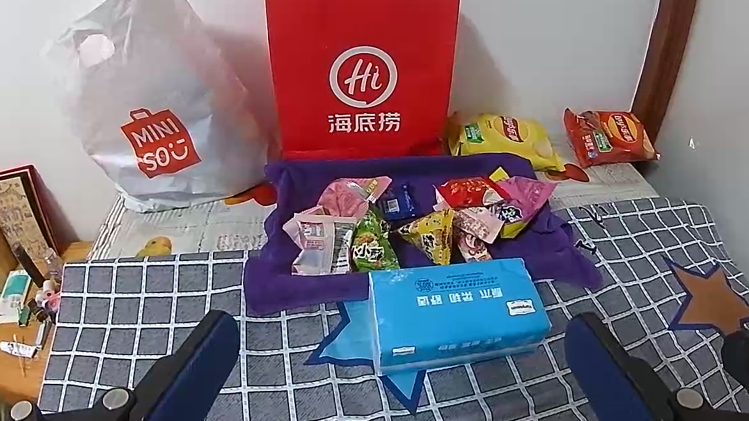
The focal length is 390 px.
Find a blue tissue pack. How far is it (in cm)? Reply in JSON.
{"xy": [457, 312], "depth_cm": 33.1}
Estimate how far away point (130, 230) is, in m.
0.45
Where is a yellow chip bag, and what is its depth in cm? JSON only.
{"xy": [505, 139], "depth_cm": 60.0}
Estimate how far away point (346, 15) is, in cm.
41.8
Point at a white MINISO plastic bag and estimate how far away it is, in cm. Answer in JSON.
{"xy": [153, 117], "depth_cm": 39.8}
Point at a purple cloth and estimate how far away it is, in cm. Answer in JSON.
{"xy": [307, 290], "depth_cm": 37.7}
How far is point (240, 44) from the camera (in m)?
0.51
